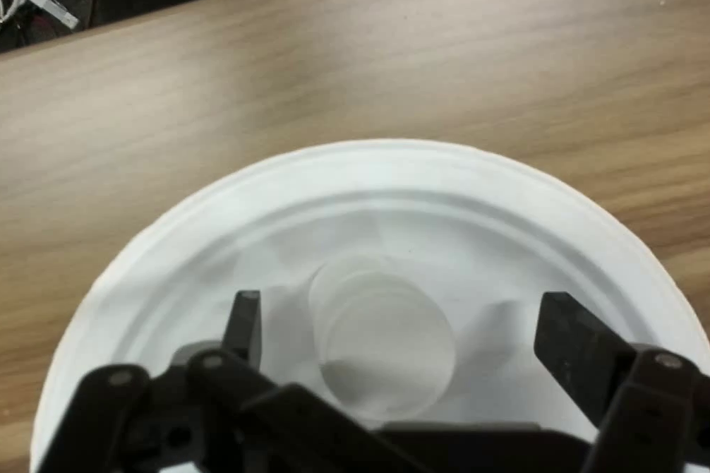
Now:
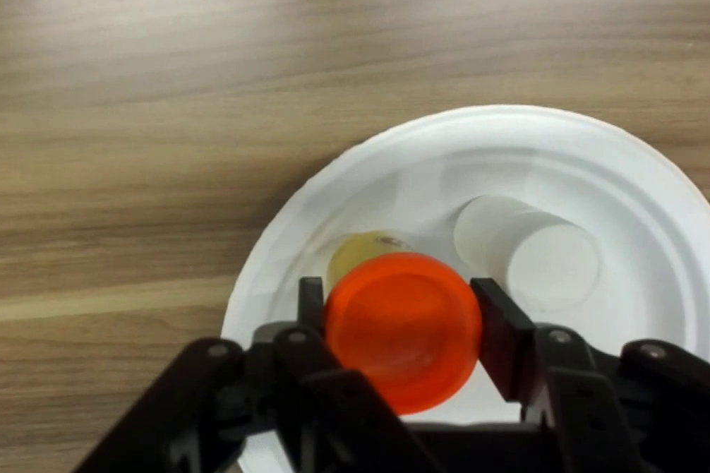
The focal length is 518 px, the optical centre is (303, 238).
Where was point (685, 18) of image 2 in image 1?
[520, 6]
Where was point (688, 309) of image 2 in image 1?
hidden
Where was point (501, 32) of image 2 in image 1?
[307, 65]
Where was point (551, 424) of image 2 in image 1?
on the gripper
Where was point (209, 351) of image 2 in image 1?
on the gripper
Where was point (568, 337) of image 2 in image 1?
on the gripper
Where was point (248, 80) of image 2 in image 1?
[27, 176]
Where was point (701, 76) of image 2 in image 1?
[561, 67]
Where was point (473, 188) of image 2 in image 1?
[321, 251]
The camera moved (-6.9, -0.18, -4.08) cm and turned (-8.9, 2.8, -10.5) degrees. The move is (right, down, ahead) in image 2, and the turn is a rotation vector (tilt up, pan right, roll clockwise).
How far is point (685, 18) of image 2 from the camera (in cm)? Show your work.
Same point in image 1: (520, 6)
Lens distortion: small
Corrected for the turn = (520, 6) rotated by (8.9, -2.8, 10.5) degrees = (555, -46)
Disparity in x = 555 - 685 = -130 px
Pixels from centre = 555 - 303 = 252 px
Depth = (focal length · move right - pixels from centre · move ahead) / disparity = (518 · (-6.9) - 252 · (-4.08)) / (-130) = (-3574.2 - (-1028.16)) / (-130) = -2546.04 / (-130) = 19.6 cm
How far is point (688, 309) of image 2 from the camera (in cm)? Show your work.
Same point in image 1: hidden, so can't triangulate
Estimated depth ≈ 21.6 cm
